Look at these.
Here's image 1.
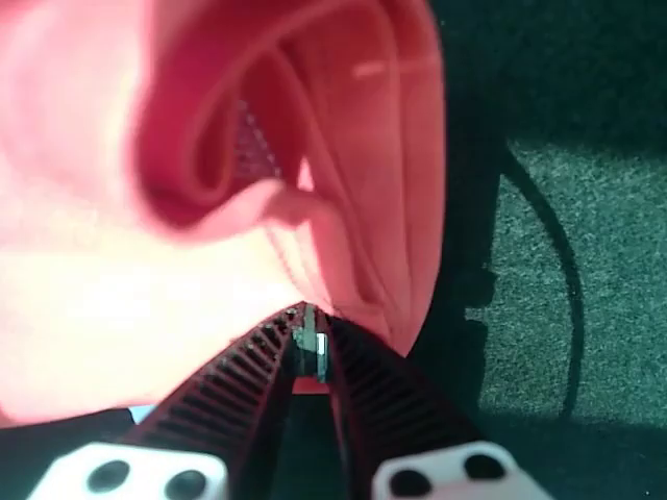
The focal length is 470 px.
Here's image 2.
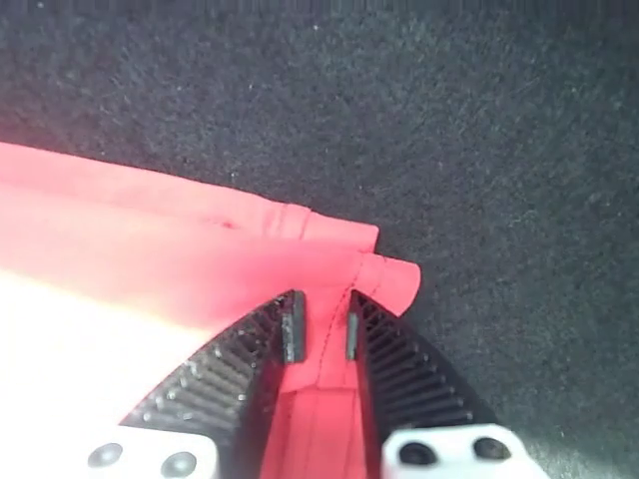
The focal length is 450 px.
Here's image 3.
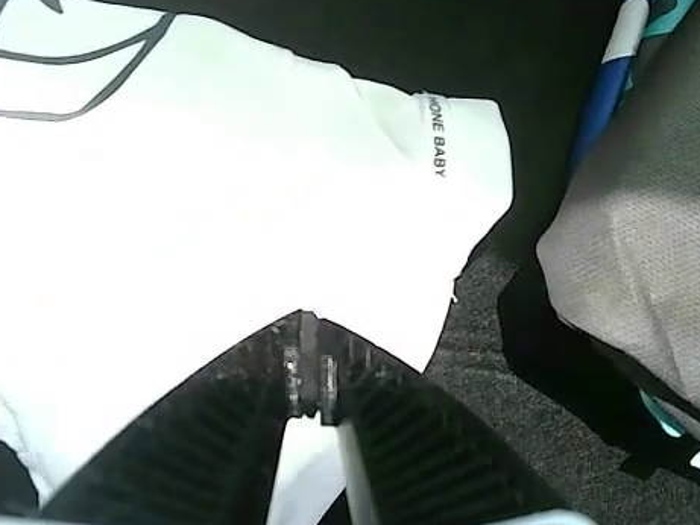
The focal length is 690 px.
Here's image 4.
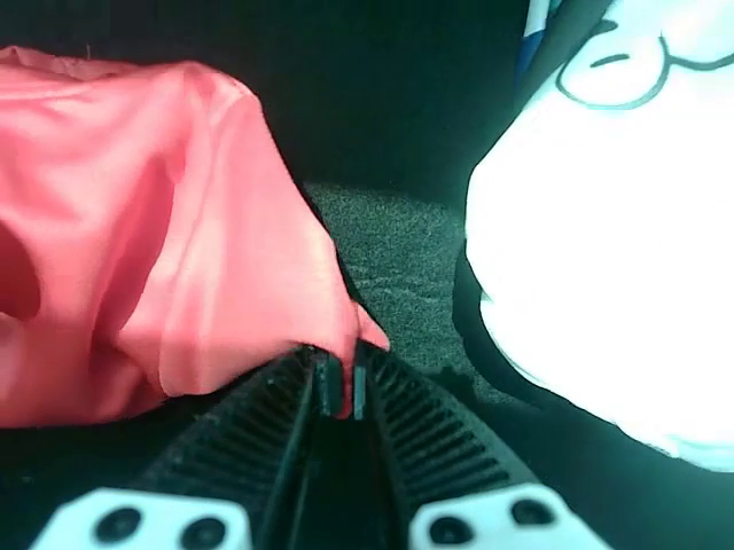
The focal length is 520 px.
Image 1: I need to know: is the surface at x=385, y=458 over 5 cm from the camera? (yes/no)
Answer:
yes
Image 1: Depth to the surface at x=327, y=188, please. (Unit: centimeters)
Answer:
roughly 11.3 cm
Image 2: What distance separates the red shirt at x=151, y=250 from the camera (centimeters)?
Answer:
roughly 13.1 cm
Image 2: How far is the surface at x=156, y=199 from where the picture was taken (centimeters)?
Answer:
roughly 13.2 cm
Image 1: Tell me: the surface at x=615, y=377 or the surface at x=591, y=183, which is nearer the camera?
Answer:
the surface at x=591, y=183
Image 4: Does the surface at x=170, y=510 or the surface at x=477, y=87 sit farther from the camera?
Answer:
the surface at x=477, y=87
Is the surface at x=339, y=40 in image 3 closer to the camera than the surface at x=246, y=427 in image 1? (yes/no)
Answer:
no
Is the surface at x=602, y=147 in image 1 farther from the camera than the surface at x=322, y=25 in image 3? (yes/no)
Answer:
no
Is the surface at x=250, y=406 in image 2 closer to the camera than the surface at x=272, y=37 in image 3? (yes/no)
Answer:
yes
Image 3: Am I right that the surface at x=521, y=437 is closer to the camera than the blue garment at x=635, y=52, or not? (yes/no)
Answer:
no
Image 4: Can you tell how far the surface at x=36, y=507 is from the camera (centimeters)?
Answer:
roughly 26.5 cm
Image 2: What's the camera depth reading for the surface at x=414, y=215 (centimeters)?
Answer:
roughly 13.4 cm
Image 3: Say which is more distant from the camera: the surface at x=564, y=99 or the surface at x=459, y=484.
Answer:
the surface at x=564, y=99
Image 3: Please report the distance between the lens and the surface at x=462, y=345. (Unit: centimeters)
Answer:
roughly 26.6 cm
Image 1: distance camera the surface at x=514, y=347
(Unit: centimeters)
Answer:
roughly 14.4 cm
